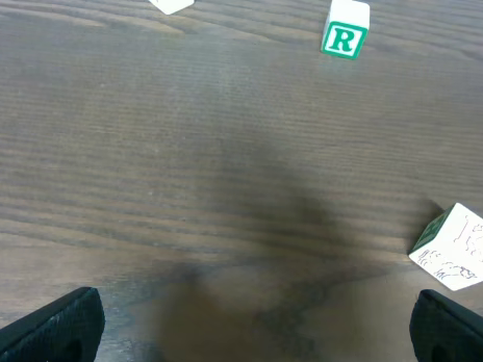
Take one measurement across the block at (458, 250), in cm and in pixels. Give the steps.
True size ≈ 4.0 cm
Endpoints: (438, 280), (480, 219)
Apparent size = √((480 - 438)² + (280 - 219)²) = 74 px
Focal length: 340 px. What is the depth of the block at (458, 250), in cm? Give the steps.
Distance from the camera = focal length · true size / apparent size = 340 · 4.0 / 74 = 18.4 cm
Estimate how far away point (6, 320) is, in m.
0.163
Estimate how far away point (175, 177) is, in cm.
20.9
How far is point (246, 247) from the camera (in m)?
0.192
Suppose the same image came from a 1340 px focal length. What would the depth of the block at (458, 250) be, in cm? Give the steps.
Distance from the camera = focal length · true size / apparent size = 1340 · 4.0 / 74 = 72.4 cm
